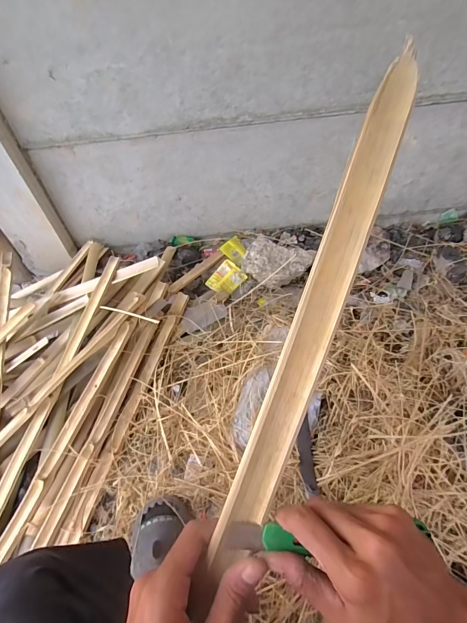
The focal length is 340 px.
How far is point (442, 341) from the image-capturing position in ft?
2.998

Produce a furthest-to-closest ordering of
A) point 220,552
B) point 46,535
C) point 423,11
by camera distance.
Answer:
point 423,11, point 46,535, point 220,552

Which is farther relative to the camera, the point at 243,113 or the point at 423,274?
the point at 423,274

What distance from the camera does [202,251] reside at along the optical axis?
1274 millimetres

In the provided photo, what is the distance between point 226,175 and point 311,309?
93.1 cm

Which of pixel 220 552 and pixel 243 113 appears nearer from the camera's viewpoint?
pixel 220 552

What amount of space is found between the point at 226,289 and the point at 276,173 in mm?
409

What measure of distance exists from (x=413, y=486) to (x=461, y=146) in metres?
1.029

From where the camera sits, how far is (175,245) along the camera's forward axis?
49.89 inches

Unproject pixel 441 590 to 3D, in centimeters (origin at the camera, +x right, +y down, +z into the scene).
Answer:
(14.8, 19.9, 24.3)

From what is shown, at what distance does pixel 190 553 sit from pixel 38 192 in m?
1.115

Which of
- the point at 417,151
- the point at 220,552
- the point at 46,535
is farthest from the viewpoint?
the point at 417,151

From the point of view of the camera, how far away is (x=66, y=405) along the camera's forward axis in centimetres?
89.1

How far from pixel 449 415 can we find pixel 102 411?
2.713 ft

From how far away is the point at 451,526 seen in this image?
71.0 centimetres

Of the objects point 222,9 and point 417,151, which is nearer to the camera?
point 222,9

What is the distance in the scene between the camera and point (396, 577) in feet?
0.740

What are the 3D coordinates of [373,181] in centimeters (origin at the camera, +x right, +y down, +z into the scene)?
(11.5, -10.6, 27.9)

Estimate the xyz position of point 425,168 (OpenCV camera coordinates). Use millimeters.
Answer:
(637, -474, 1133)

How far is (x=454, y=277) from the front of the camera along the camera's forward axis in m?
1.124

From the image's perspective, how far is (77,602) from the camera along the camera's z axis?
364mm

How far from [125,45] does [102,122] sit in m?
0.203

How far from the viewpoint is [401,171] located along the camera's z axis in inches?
45.32
